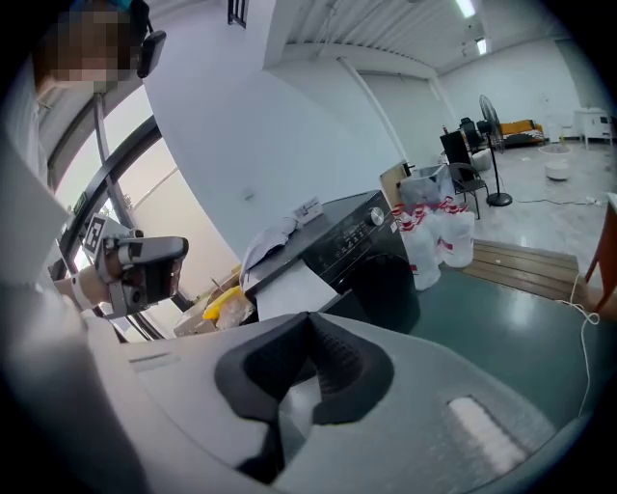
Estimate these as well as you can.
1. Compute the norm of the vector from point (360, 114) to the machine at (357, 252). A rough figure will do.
Around 1.82 m.
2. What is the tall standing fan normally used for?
Moving air to cool people
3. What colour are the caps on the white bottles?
Red
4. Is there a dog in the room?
No, there is no dog in view.
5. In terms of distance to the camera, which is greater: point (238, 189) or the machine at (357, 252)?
Point (238, 189).
